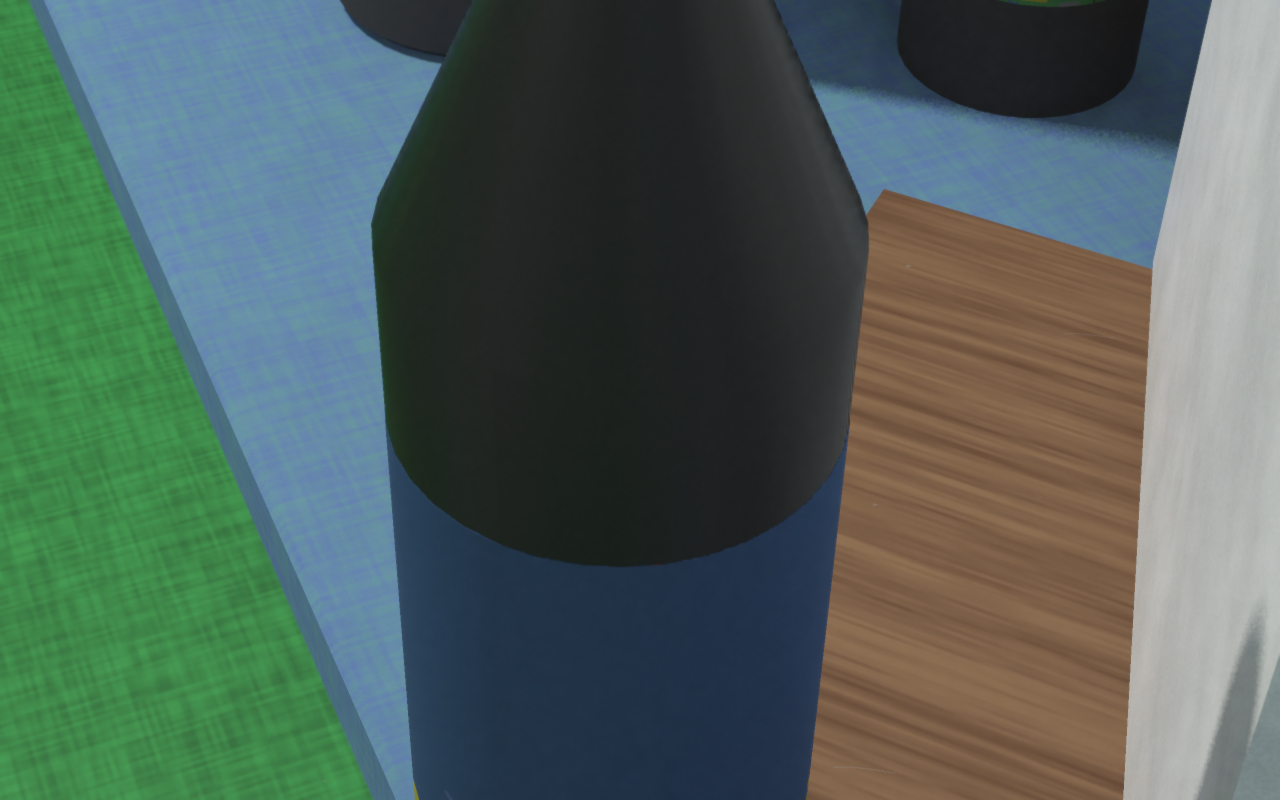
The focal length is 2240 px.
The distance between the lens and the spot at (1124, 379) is 59.7 centimetres.
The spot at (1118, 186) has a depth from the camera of 66.3 centimetres.
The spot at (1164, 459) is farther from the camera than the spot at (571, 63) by 21.8 centimetres.
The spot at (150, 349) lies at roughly 167.3 centimetres from the camera.
